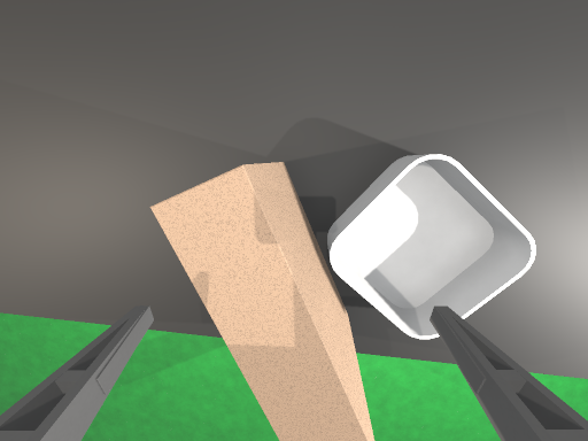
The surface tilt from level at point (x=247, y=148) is 0°.
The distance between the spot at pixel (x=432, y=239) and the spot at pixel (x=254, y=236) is 28.3 centimeters.
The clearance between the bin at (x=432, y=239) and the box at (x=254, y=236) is 1.2 centimeters.
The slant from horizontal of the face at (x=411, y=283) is 0°.
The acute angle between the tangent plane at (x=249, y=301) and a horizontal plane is 0°.
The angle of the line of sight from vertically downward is 15°.
